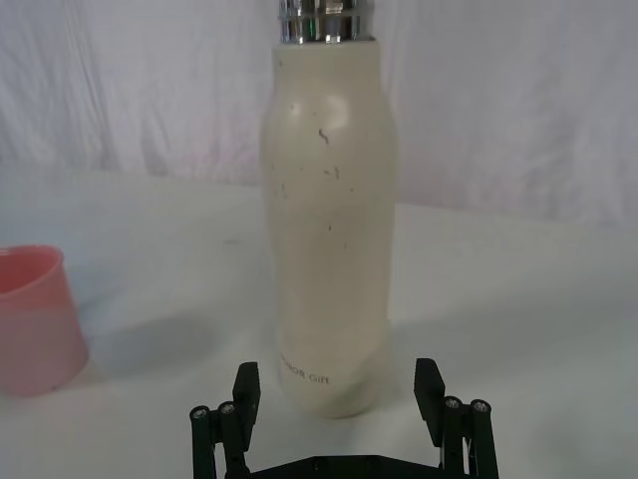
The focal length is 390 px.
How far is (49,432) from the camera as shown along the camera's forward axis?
235mm

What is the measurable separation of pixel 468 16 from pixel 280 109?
1.368 feet

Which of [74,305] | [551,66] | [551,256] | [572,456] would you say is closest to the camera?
[572,456]

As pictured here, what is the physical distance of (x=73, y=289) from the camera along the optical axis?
1.223 ft

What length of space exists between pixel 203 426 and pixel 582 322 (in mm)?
300

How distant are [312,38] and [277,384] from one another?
0.687 feet

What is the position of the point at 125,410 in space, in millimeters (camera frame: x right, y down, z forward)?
(-126, 105, 248)

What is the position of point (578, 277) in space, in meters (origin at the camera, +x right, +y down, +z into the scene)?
(0.239, 0.030, 0.363)

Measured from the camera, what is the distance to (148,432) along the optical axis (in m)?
0.23

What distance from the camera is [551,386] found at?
0.25 meters

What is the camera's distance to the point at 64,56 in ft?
2.27

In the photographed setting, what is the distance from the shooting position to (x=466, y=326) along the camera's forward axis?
1.015ft

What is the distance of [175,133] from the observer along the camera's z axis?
685 millimetres

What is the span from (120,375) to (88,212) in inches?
13.80

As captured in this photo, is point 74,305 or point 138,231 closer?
point 74,305

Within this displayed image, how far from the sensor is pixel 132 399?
10.07 inches

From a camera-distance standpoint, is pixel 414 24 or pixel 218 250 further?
pixel 414 24

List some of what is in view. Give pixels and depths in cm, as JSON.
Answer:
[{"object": "thermos", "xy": [327, 215], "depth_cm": 16.8}]
